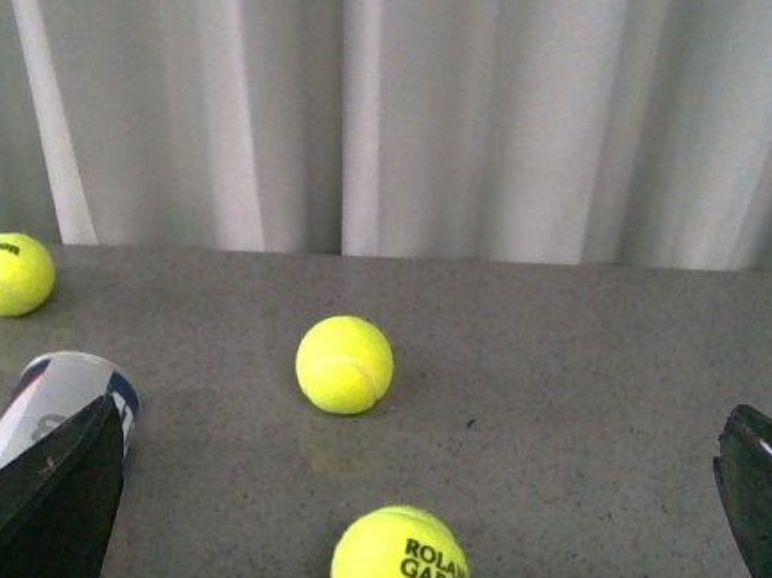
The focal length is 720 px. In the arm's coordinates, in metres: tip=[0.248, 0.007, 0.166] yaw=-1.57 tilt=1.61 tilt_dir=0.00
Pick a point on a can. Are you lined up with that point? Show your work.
Can: at (60, 382)
Where the gripper would land if lowered straight down: below the image
Gap right in the image: about -0.182 m
Gap up in the image: about 0.256 m
Image right, in the arm's axes = (cos(yaw), sin(yaw)) = (cos(-1.57), sin(-1.57)) = (0.001, -1.000)
Image up, in the arm's axes = (-sin(yaw), cos(yaw)) = (1.000, 0.001)
Move = gap right * image right + gap up * image up = -0.182 * (0.001, -1.000) + 0.256 * (1.000, 0.001) = (0.256, 0.182) m
Target = tip + move = (0.248, 0.007) + (0.256, 0.182) = (0.504, 0.189) m
Distance to move = sqrt(0.256^2 + 0.182^2) = 0.314 m
Lined up (within 0.02 m)? 0.314 >= 0.02, so no
